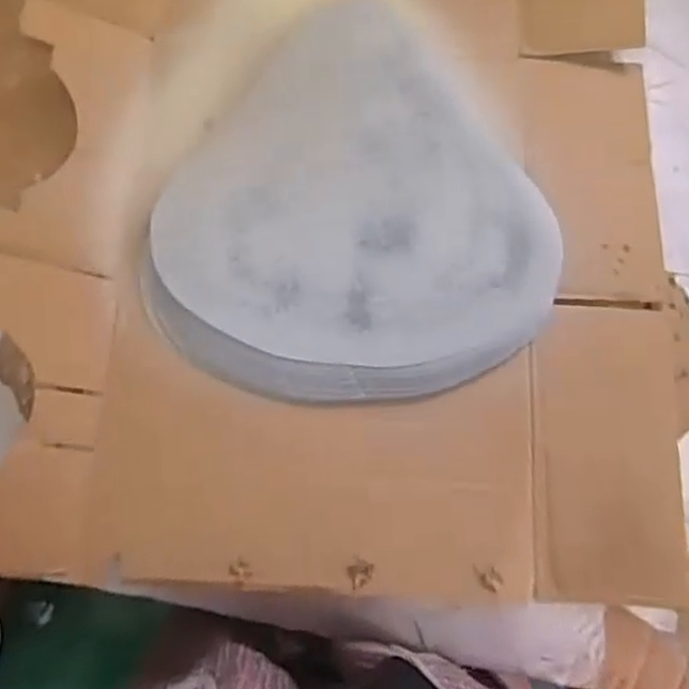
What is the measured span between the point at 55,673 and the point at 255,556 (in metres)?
0.833

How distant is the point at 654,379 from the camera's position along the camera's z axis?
65.4 centimetres

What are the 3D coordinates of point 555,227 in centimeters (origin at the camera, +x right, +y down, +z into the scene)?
(18.7, -10.6, 65.8)

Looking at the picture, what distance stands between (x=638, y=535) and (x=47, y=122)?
2.077 feet

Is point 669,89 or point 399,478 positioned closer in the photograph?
point 399,478

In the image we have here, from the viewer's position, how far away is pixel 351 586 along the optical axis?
0.613 meters

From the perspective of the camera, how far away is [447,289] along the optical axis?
0.645 metres

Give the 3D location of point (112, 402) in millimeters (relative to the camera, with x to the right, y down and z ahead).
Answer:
(-191, 44, 642)

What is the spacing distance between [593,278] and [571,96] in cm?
18.1

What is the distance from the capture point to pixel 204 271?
63.7 cm

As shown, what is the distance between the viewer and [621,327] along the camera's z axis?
25.98 inches

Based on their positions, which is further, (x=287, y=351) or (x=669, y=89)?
(x=669, y=89)

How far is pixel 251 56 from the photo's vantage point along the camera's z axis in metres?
0.730

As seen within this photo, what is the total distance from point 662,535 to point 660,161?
331 mm

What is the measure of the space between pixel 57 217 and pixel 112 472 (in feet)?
0.721

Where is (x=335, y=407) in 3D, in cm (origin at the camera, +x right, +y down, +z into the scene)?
(-0.7, 4.7, 63.7)

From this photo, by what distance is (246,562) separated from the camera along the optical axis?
61.5 centimetres

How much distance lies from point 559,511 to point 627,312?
0.179 meters

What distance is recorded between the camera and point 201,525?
2.042ft

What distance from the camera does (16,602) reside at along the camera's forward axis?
1.266m
